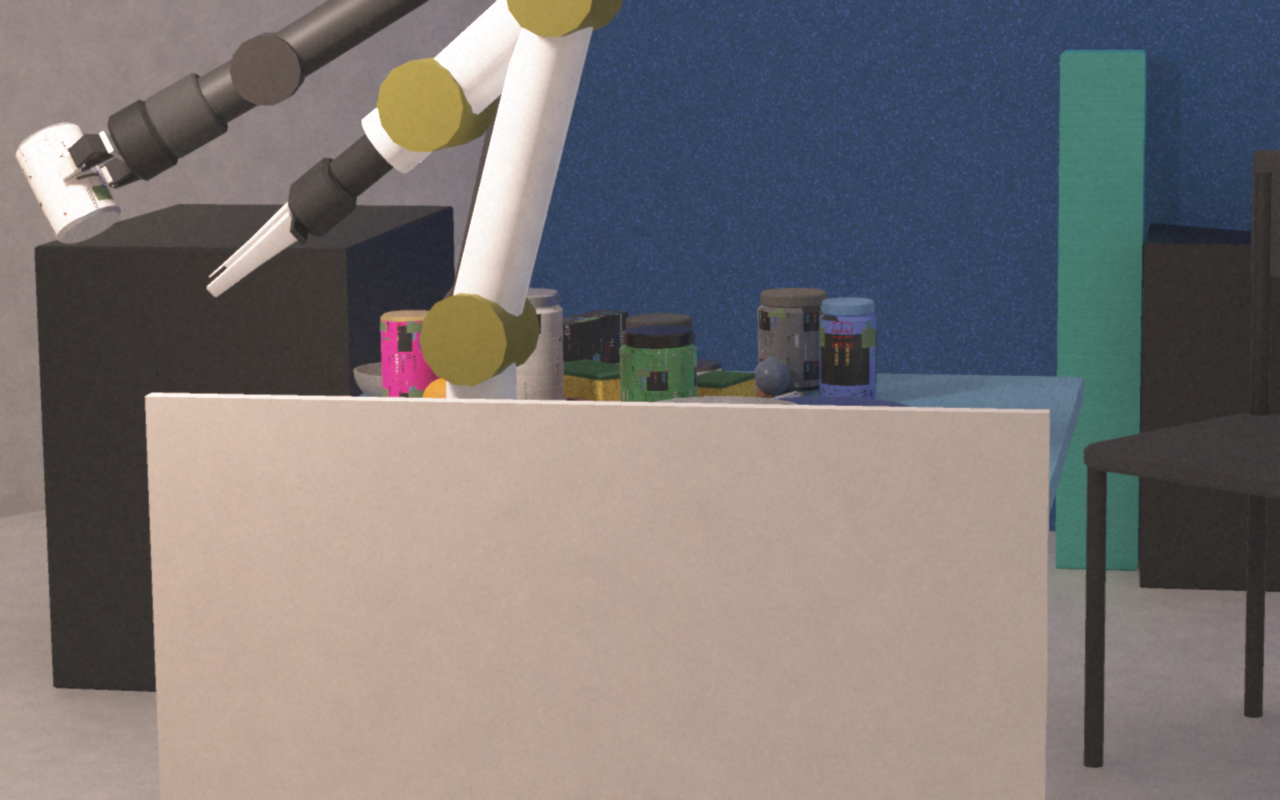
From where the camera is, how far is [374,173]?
311.3cm

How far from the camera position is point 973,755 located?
2903mm

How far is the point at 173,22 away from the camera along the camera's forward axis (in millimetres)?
6452

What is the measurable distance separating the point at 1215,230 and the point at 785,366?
7.190 feet

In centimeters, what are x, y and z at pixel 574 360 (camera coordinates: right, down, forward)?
(-7.8, -4.7, 368.7)

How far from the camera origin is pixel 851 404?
11.516 ft

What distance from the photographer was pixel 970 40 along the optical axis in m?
6.041

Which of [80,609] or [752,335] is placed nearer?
[80,609]

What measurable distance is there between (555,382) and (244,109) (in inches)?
19.28

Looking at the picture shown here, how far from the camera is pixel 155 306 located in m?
4.781

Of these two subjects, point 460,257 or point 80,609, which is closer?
point 460,257

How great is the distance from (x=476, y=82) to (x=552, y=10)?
0.412 feet

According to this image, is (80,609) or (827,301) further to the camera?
(80,609)

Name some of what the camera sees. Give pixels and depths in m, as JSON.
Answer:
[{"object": "ball", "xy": [772, 376], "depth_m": 3.627}]

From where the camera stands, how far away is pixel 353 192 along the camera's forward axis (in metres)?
3.121

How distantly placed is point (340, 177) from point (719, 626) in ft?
1.984

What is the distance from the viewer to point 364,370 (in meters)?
3.645

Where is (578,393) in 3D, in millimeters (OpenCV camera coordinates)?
(-71, -7, 3580)
